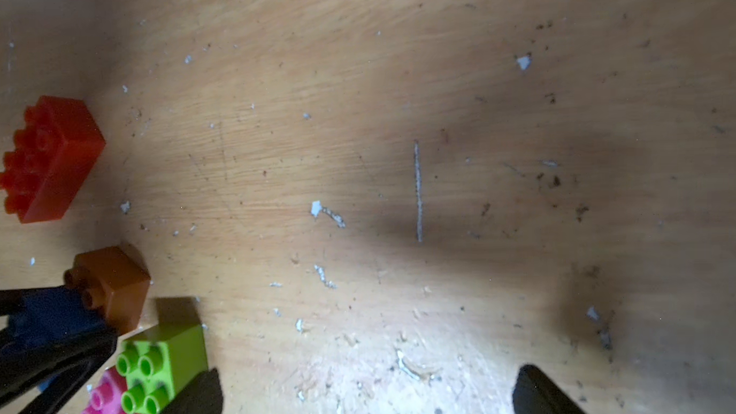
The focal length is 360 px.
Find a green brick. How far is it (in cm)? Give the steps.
Location: (161, 358)
Opposite edges: (122, 375), (207, 364)
Apparent span = sqrt((207 - 122)**2 + (375 - 364)**2) = 86 px
Actual span ~ 3.8 cm
Depth = focal length * actual span / apparent span = 360 * 3.8 / 86 = 15.9 cm
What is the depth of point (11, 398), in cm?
13.0
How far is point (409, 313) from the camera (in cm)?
12.9
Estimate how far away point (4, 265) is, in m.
0.248
